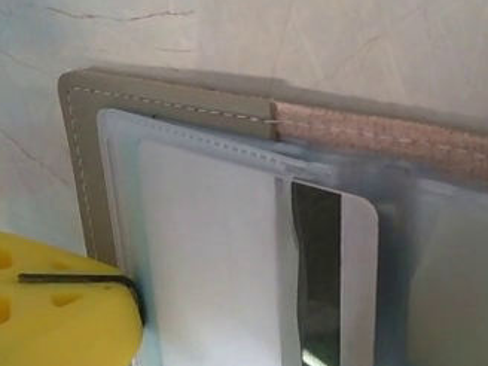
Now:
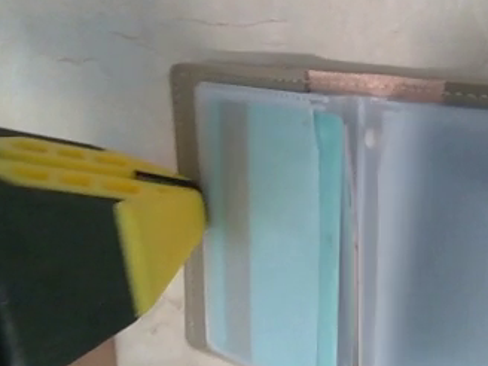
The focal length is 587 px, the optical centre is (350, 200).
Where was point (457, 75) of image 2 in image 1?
out of view
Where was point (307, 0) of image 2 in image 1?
out of view
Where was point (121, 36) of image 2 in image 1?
out of view
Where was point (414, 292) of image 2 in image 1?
out of view
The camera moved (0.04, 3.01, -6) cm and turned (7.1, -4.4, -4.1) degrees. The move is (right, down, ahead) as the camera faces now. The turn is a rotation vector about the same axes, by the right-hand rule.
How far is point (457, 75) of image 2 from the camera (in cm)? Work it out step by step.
Match in image 1: out of view, so can't triangulate
Estimated depth ≈ 14.1 cm
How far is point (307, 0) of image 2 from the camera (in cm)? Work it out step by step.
Match in image 1: out of view, so can't triangulate
Estimated depth ≈ 16.3 cm
